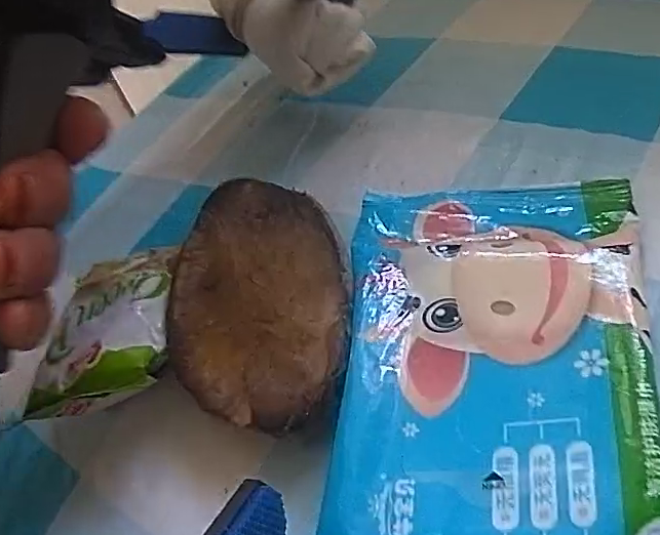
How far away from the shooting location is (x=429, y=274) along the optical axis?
15.2 cm

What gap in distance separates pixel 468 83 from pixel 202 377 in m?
0.154

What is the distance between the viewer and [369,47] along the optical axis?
0.233 metres

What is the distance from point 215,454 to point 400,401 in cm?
5.8

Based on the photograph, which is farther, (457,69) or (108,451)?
(457,69)

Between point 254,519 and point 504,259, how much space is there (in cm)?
8.4

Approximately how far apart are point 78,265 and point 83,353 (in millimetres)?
92

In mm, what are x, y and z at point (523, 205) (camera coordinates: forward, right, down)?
(165, 52, -17)

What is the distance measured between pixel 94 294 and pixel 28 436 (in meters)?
0.057

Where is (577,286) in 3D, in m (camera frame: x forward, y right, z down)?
(0.136, 0.056, 0.004)

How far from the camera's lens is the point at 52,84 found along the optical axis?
5.88 inches

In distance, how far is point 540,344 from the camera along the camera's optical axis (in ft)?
0.426

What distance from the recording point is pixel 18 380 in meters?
0.219

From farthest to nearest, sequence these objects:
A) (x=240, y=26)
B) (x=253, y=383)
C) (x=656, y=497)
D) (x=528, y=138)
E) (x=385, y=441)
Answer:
(x=240, y=26) → (x=528, y=138) → (x=253, y=383) → (x=385, y=441) → (x=656, y=497)

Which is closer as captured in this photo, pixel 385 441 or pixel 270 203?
pixel 385 441

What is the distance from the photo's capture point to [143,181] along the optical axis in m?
0.278

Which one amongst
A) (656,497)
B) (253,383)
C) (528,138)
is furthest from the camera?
(528,138)

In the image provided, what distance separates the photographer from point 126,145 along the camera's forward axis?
0.314 m

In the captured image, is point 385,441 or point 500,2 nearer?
point 385,441

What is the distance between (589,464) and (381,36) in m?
0.240

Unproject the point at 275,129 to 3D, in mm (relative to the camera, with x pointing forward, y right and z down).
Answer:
(263, -25, -57)

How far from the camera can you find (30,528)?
16.9 cm

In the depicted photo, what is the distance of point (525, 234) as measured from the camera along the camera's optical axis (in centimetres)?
15.3
